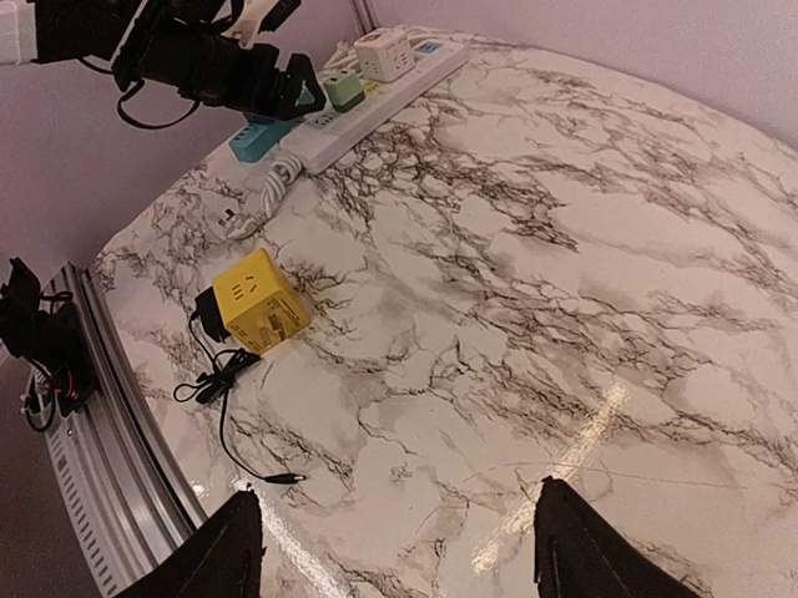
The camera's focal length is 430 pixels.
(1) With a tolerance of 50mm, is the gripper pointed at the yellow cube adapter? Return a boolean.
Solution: False
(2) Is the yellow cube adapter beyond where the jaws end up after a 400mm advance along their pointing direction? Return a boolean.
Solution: False
